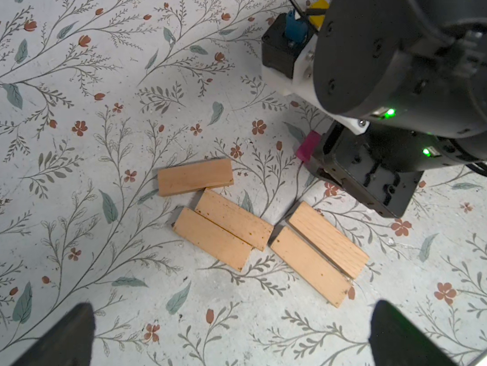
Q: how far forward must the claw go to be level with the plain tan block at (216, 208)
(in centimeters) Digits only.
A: 16.9
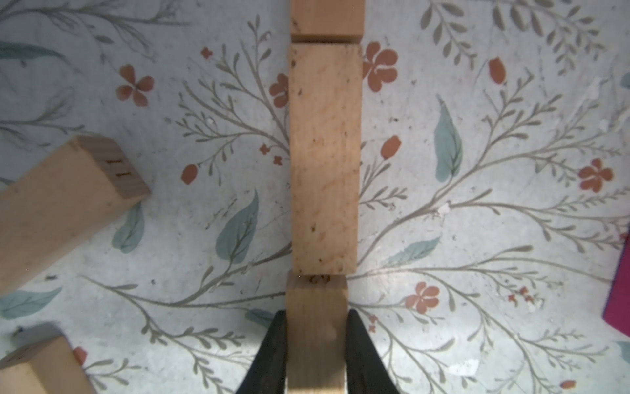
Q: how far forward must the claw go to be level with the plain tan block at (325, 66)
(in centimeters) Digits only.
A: 1.8
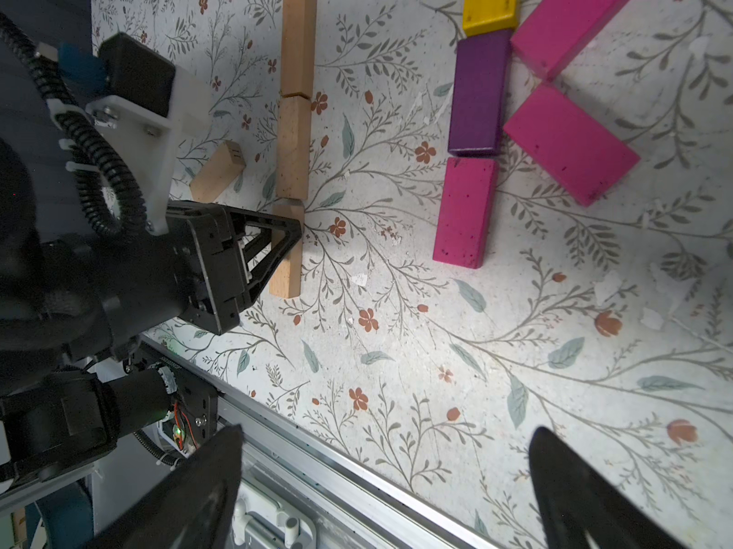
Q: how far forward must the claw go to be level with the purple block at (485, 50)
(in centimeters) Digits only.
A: 14.4
